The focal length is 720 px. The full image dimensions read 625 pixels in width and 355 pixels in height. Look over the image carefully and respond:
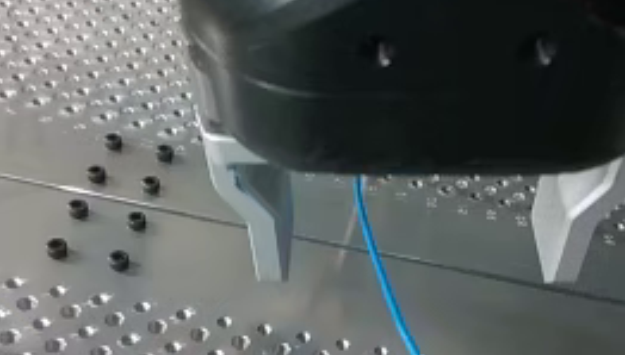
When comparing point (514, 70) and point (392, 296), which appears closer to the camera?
point (514, 70)

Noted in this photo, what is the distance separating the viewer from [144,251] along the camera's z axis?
387 millimetres

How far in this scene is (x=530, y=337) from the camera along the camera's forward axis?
15.45 inches

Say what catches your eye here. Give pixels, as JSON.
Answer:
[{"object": "blue cable", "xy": [397, 315]}]

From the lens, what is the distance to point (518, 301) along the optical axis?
1.353 feet

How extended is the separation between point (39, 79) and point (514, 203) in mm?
316

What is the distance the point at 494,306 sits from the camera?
0.406 metres

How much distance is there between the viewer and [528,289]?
0.421 metres

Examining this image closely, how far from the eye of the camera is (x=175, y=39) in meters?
0.543

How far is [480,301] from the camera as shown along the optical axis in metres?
0.407

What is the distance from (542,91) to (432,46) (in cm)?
1.4

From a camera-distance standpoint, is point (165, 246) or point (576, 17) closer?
point (576, 17)

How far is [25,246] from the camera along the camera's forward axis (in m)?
0.375

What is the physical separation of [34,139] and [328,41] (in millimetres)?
394

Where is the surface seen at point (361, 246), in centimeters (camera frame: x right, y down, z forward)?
(2.8, 4.0, 41.9)

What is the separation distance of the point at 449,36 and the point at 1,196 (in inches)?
14.51

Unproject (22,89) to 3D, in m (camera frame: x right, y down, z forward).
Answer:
(-0.179, -0.054, 0.468)

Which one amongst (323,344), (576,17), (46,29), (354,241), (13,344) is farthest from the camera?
(46,29)
